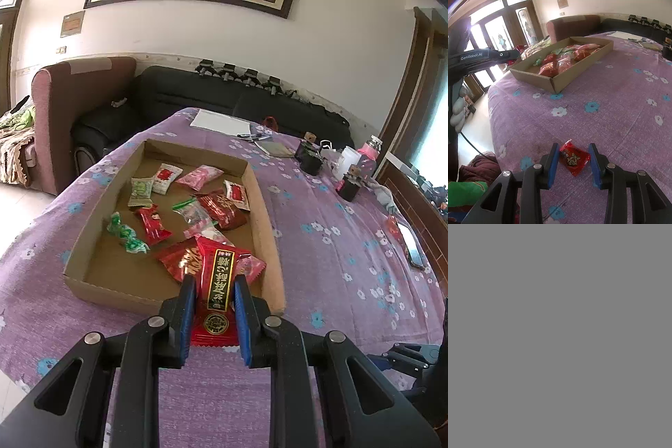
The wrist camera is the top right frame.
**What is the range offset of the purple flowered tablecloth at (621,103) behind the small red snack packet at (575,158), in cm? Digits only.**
4.2

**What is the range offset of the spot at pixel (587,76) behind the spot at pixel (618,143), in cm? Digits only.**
10.6

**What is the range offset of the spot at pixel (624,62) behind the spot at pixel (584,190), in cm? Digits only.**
14.0

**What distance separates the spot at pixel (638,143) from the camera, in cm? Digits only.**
10.3

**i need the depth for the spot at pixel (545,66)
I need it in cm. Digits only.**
25.1

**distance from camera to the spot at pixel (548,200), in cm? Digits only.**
8.9

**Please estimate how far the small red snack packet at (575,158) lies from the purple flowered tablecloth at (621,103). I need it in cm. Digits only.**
11.3

